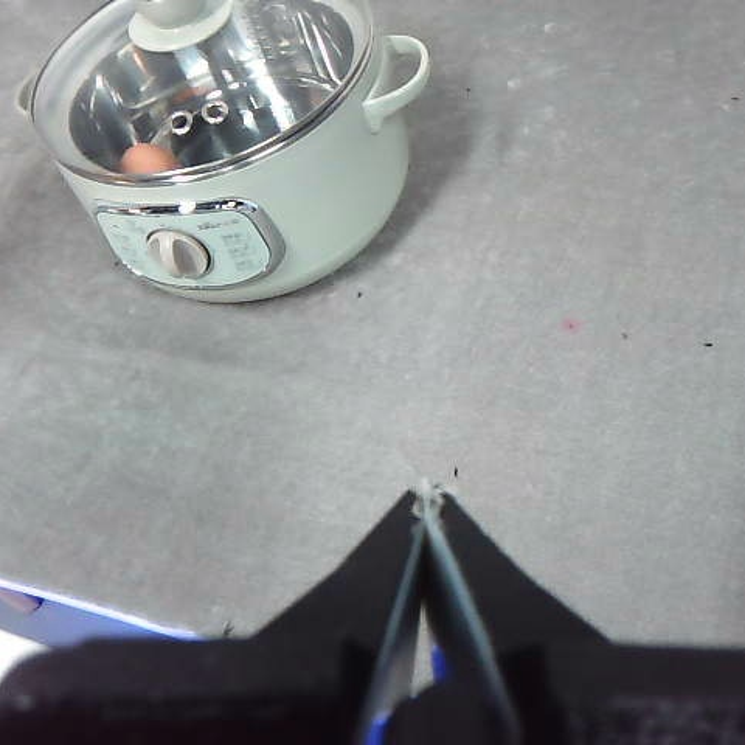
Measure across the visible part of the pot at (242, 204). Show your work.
Physical size ≈ 23.7 cm
Edges: (50, 151), (407, 151)
Size in the image = 407 - 50 = 357 px
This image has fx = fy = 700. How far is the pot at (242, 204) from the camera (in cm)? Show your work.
Depth = focal length · physical size / size in the image = 700 · 23.7 / 357 = 46.5 cm
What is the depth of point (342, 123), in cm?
44.1
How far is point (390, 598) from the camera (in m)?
0.089
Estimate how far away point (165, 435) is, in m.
0.483
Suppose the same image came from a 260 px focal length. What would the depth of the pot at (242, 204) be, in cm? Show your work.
Depth = focal length · physical size / size in the image = 260 · 23.7 / 357 = 17.3 cm
